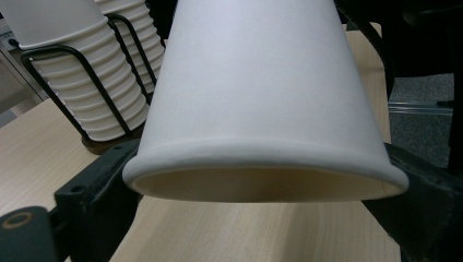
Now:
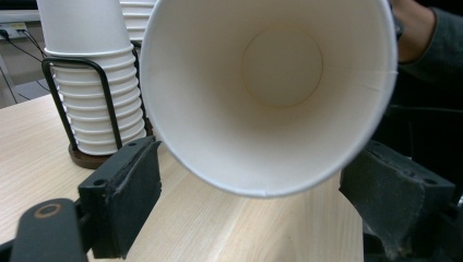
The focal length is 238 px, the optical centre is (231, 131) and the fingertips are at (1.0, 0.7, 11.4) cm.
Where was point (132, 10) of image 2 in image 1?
out of view
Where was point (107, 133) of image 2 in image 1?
[109, 117]
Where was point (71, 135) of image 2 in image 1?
[79, 127]
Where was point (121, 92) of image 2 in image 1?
[109, 71]
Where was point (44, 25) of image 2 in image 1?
[7, 19]
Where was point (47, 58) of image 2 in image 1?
[24, 53]
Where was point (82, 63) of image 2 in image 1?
[57, 50]
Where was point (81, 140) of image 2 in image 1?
[88, 129]
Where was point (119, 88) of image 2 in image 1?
[106, 68]
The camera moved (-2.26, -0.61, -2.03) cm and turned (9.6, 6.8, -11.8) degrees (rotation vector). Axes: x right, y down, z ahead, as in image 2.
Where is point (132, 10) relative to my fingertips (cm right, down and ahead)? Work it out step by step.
Match in image 1: out of view, so can't triangulate
Depth ~ 26.3 cm
Right of the camera ~ -11.1 cm
Down from the camera ~ -13.5 cm
From the fingertips = (right, down, depth) - fingertips = (-11.1, -13.5, 26.3) - (1.0, 0.7, 11.4) = (-12.1, -14.2, 14.9) cm
Would the fingertips close on that exact spot? no
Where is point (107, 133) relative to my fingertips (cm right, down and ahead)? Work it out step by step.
Match in image 1: (109, 117)
Lens distortion: small
Corrected for the turn = (109, 117) rotated by (-9.6, -6.8, 11.8) degrees = (73, 128)
Parallax in x = 73 - 107 = -34 px
Pixels from centre = 73 - 231 = -158 px
Depth = (focal length * move right - pixels from centre * move ahead) / parallax = (238 * (-2.26) - (-158) * (-2.03)) / (-34) = (-537.88 - 320.74) / (-34) = -858.62 / (-34) = 25.3 cm
Right of the camera = (x - centre x) * depth / focal length = (107 - 231) * 25.3 / 238 = -13.2 cm
Down from the camera = (y - centre y) * depth / focal length = (133 - 131) * 25.3 / 238 = 0.2 cm
From the fingertips = (right, down, depth) - fingertips = (-13.2, 0.2, 25.3) - (1.0, 0.7, 11.4) = (-14.2, -0.5, 13.9) cm
Would the fingertips close on that exact spot? no
